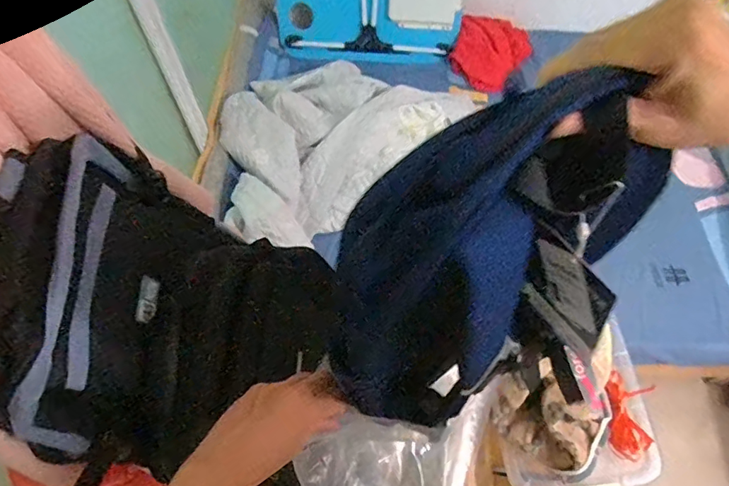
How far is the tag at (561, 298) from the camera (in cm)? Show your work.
Edge pixels: (525, 279), (608, 320)
Actual size ~ 7.6 cm
Size in pixels = sqrt((608 - 525)**2 + (320 - 279)**2) = 93 px
Focal length ~ 500 px
Depth = focal length * actual size / size in pixels = 500 * 7.6 / 93 = 40.9 cm
